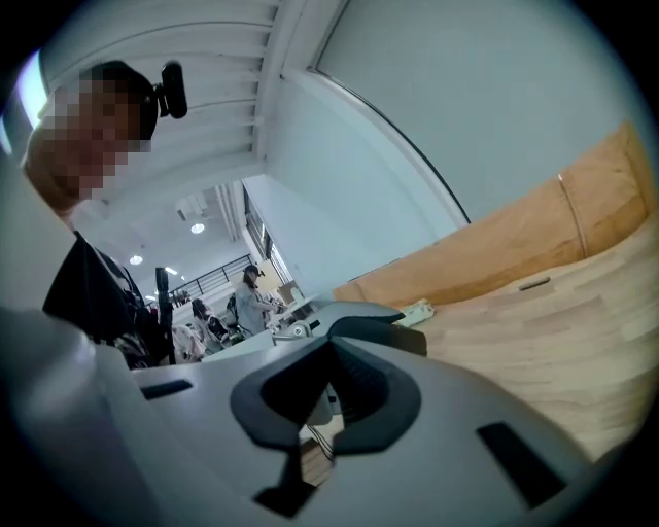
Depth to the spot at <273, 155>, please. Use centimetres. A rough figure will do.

About 141 centimetres from the camera.

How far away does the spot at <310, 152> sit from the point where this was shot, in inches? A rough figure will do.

I'd say 40 inches.

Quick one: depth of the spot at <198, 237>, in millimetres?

That's 3848 millimetres.

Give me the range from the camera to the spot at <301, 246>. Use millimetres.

It's 1757 millimetres away.

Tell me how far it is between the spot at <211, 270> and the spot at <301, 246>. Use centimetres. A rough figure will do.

approx 388 centimetres

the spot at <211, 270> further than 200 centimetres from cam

Yes

